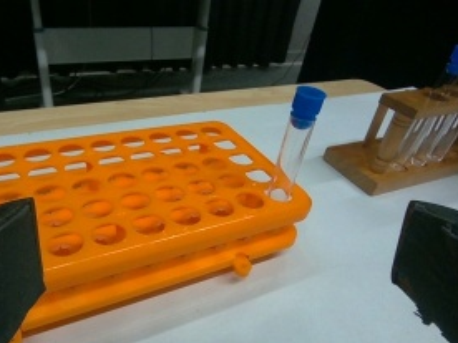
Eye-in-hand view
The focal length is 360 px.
Was the camera aimed too far left to have the orange rack at (x=160, y=216) centred?

no

From the viewpoint of someone looking out from the camera, is the blue plastic cap at (x=307, y=100) on their left or right?

right

Should a rope on the wooden rack at (x=359, y=159) be pulled rightwards to centre it in the frame?

no

